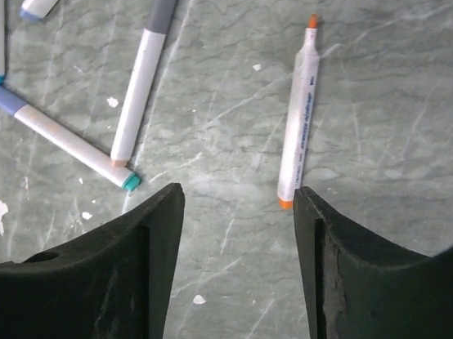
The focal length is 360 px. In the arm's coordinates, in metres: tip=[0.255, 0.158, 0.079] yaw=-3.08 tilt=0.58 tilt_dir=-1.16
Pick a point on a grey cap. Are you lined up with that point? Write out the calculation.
Grey cap: pixel (163, 2)
Where the gripper would land: (269, 142)
Gap right in the picture ~ -0.057 m
Gap up in the picture ~ 0.080 m
Picture right, in the arm's axes = (cos(yaw), sin(yaw)) = (cos(-3.08), sin(-3.08)) = (-0.998, -0.062)
Picture up, in the arm's axes = (-sin(yaw), cos(yaw)) = (0.062, -0.998)
Move = gap right * picture right + gap up * picture up = -0.057 * (-0.998, -0.062) + 0.080 * (0.062, -0.998) = (0.062, -0.076) m
Target = tip + move = (0.255, 0.158) + (0.062, -0.076) = (0.317, 0.082) m
Length of the move = sqrt(0.062**2 + (-0.076)**2) = 0.098 m
Lined up (within 0.02 m)? 0.098 >= 0.02, so no
